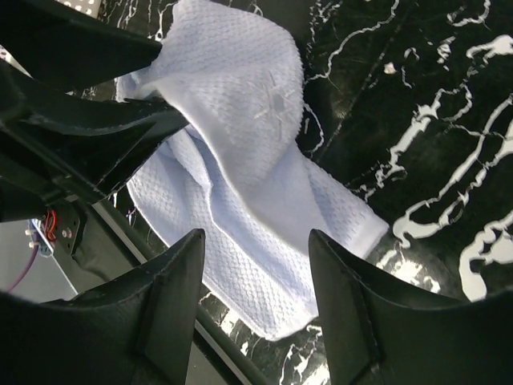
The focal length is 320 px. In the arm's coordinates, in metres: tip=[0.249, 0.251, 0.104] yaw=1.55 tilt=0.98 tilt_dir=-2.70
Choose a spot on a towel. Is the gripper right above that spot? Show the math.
Towel: pixel (232, 176)
Where the gripper would land: (309, 223)
Offset right in the image: about -0.022 m
Offset up in the image: about 0.029 m
Image right, in the arm's axes = (cos(yaw), sin(yaw)) = (cos(1.55), sin(1.55)) = (0.021, 1.000)
Image up, in the arm's axes = (-sin(yaw), cos(yaw)) = (-1.000, 0.021)
Move = offset right * image right + offset up * image up = -0.022 * (0.021, 1.000) + 0.029 * (-1.000, 0.021) = (-0.029, -0.021) m
Target = tip + move = (0.249, 0.251) + (-0.029, -0.021) = (0.220, 0.230) m
Length of the move = sqrt((-0.029)^2 + (-0.021)^2) = 0.036 m
Lined up (within 0.02 m)? 0.036 >= 0.02, so no
